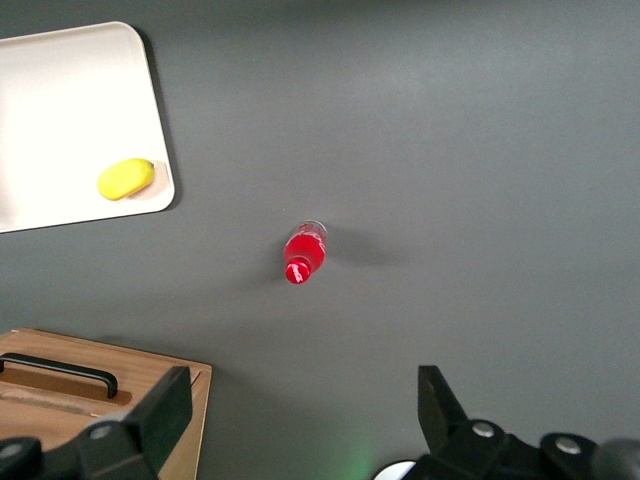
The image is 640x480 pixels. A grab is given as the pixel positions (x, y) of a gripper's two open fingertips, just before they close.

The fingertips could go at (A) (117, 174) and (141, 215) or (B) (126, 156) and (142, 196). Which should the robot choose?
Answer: B

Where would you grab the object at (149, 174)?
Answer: [[119, 156], [142, 198]]

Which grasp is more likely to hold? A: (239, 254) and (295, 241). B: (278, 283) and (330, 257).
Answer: B

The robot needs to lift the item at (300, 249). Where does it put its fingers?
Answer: [[288, 233], [317, 291]]

